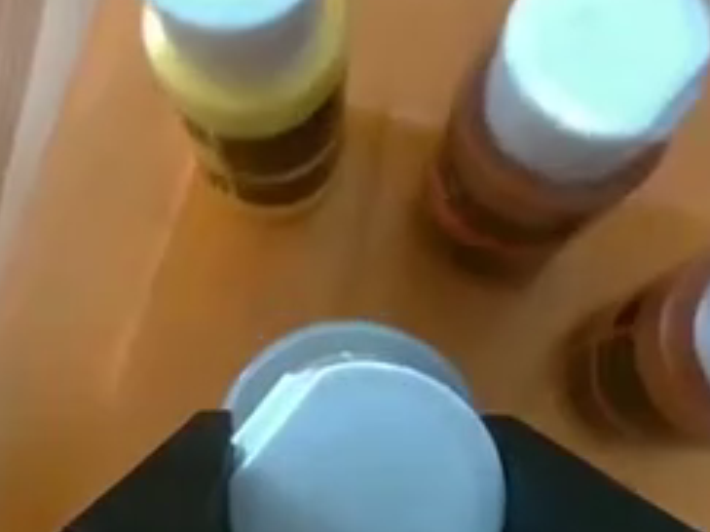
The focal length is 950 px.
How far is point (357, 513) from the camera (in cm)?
9.1
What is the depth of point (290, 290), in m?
0.222
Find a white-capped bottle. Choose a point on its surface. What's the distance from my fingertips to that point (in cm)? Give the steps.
Where the fingertips would meet: pixel (356, 478), depth ~ 11.0 cm
White-capped bottle: pixel (363, 480), depth ~ 9.1 cm
Forward = object depth - fingertip depth = 9.1 - 11.0 = -1.9 cm
Right of the fingertips ~ -0.1 cm
Down from the fingertips ~ -0.3 cm
Distance = sqrt(forward**2 + right**2 + down**2) = sqrt((-1.9)**2 + (-0.1)**2 + (-0.3)**2) = 1.9 cm
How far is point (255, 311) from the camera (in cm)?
22.2
